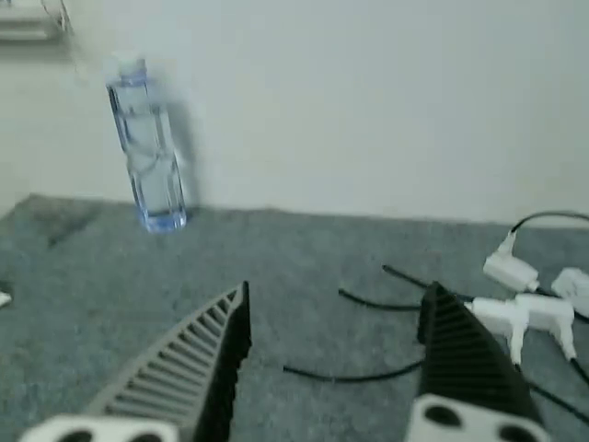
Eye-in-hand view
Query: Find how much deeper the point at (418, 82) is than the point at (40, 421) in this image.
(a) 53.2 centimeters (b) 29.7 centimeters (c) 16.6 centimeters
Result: c
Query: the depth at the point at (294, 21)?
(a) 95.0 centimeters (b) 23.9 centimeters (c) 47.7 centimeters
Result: c
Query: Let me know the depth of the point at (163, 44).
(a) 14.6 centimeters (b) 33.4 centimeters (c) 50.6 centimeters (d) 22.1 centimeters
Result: c
